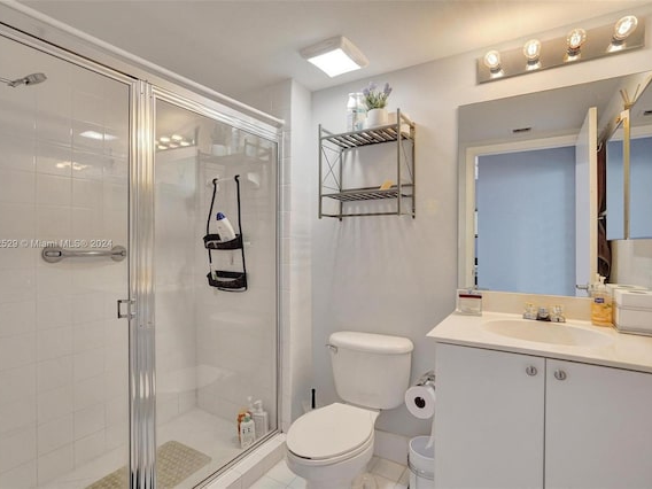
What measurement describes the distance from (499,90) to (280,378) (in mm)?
2015

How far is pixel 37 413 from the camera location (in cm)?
156

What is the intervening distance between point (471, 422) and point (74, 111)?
205 cm

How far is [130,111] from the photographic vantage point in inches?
58.6

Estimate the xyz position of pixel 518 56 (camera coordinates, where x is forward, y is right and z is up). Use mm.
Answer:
(1662, 926, 903)

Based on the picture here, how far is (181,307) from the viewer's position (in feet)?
6.29

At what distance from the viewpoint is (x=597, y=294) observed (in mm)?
1474

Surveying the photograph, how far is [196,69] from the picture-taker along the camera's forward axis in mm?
2053

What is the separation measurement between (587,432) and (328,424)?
3.25 feet

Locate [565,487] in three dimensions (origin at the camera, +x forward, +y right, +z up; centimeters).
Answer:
(111, 77, -78)

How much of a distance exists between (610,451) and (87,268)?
210cm

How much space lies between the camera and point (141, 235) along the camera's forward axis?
1.52 m

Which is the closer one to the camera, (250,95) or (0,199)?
(0,199)

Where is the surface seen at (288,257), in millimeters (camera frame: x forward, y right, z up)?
(2150, -228, -82)

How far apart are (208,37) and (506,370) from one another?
1959mm

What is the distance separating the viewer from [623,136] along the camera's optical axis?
1365 mm

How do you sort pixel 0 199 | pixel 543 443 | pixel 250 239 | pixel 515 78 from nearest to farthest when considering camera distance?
pixel 543 443 < pixel 0 199 < pixel 515 78 < pixel 250 239

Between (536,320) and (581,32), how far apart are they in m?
1.27

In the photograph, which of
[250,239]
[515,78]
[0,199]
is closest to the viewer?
[0,199]

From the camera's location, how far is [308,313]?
2268 millimetres

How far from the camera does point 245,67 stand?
200 cm

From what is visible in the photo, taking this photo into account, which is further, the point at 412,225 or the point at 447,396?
the point at 412,225
